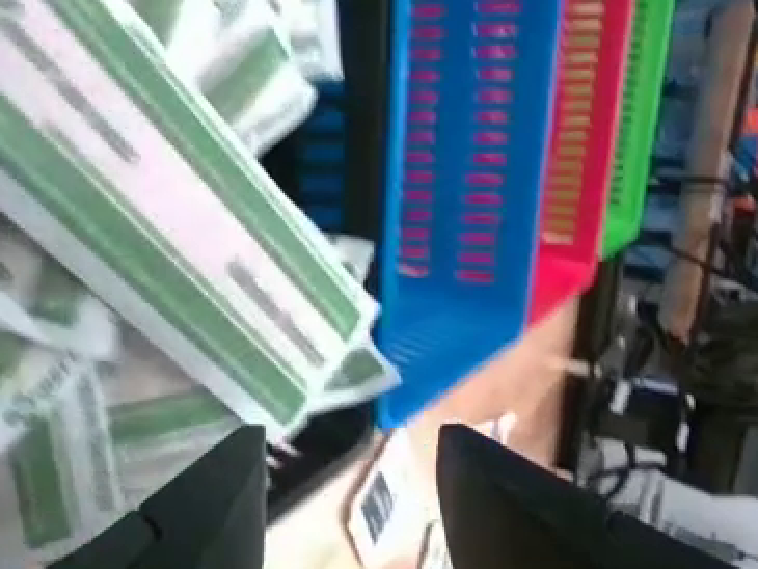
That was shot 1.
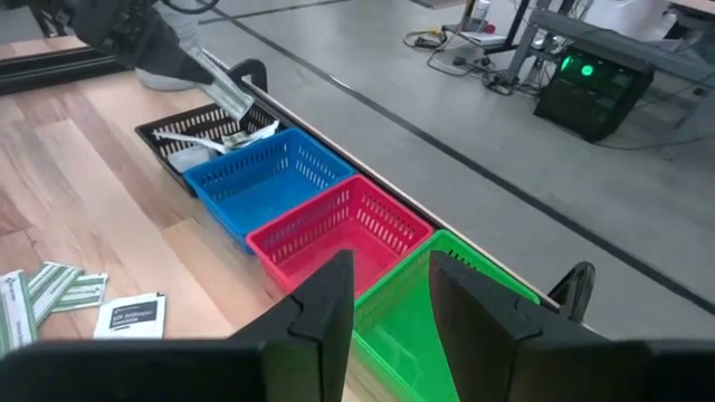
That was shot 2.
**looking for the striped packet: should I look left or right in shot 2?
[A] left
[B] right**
[A]

